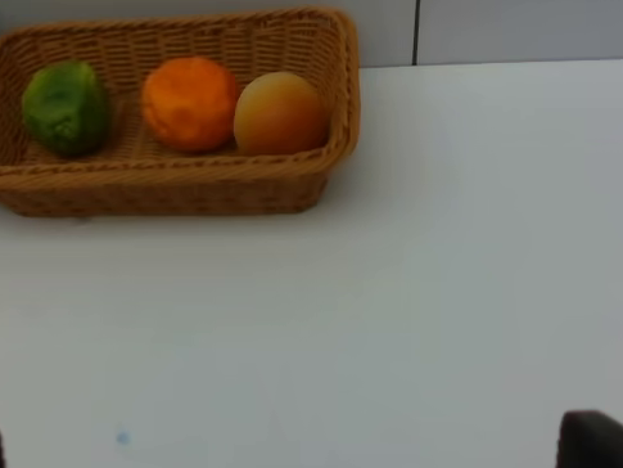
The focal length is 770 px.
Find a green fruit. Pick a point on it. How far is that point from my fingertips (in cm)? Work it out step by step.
Where the fingertips would meet: at (284, 460), depth ≈ 12.0 cm
Green fruit: at (66, 102), depth ≈ 56.7 cm
Ahead = object depth − fingertip depth = 56.7 − 12.0 = 44.7 cm
Right of the fingertips ≈ -14.2 cm
Down from the fingertips ≈ -14.7 cm
Distance = √(ahead² + right² + down²) = √(44.7² + (-14.2)² + (-14.7)²) = 49.2 cm
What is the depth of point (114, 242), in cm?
56.1
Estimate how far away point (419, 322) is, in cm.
48.0
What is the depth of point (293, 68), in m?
0.640
